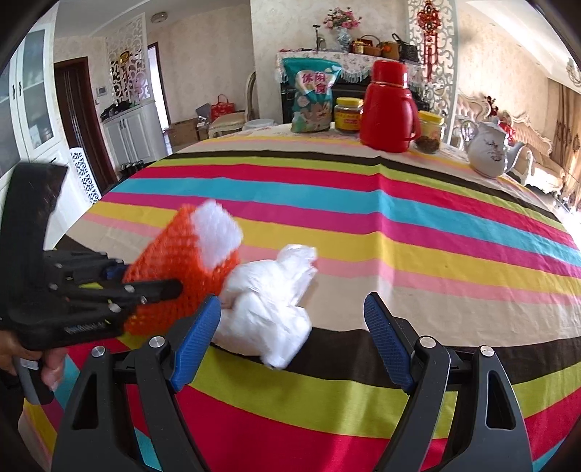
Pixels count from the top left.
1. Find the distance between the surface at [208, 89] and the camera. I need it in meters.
3.002 meters
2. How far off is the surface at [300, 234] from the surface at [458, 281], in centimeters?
20.2 centimeters
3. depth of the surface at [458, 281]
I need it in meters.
0.202 meters
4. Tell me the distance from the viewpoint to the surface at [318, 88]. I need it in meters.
0.509 meters
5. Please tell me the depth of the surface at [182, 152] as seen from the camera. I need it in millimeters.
570 millimeters
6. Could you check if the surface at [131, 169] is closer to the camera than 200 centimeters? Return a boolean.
false
